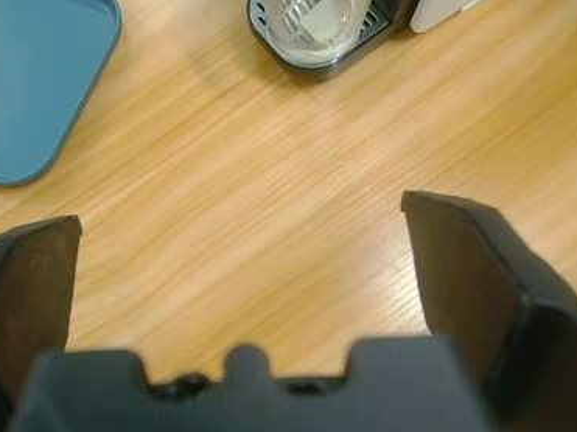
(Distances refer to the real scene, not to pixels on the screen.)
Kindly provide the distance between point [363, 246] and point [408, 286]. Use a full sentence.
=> Point [363, 246] and point [408, 286] are 1.5 inches apart.
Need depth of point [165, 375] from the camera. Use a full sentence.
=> From the lens, point [165, 375] is about 11.3 inches away.
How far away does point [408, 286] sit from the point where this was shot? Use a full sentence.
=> In camera coordinates, point [408, 286] has a depth of 12.2 inches.
